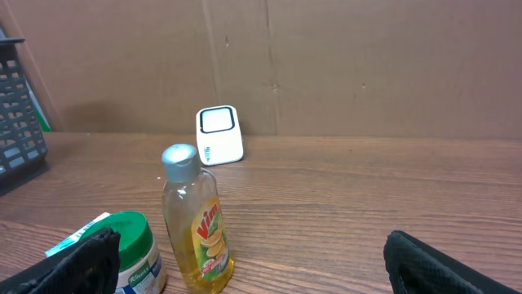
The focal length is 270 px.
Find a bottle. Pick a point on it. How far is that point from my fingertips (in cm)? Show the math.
Where the fingertips would meet: pixel (258, 243), depth ≈ 9.5 cm
Bottle: pixel (192, 216), depth ≈ 23.9 cm
Ahead = object depth - fingertip depth = 23.9 - 9.5 = 14.4 cm
Right of the fingertips ≈ -5.9 cm
Down from the fingertips ≈ 2.8 cm
Straight-line distance = sqrt(ahead^2 + right^2 + down^2) = sqrt(14.4^2 + (-5.9)^2 + 2.8^2) = 15.8 cm
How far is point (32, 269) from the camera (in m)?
0.065
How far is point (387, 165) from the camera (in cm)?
47.9
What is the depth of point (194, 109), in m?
0.703
